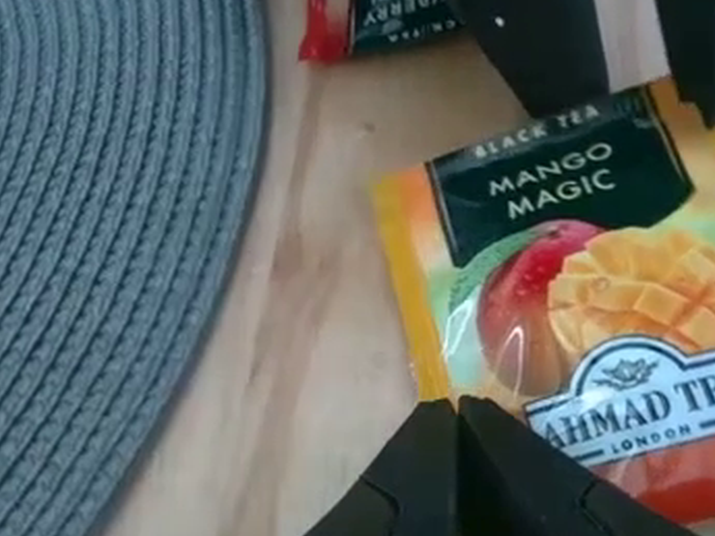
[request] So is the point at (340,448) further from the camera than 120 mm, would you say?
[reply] No.
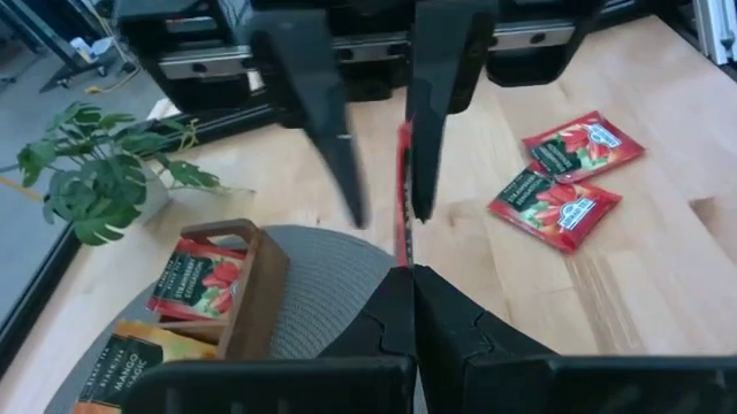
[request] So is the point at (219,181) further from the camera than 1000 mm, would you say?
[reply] No.
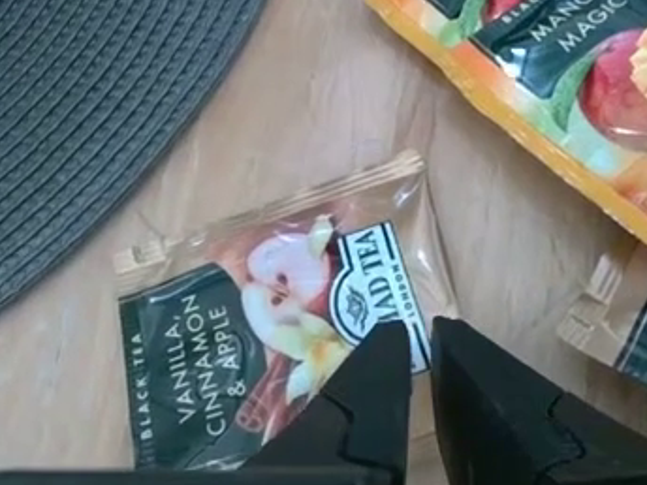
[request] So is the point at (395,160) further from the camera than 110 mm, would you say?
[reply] Yes.
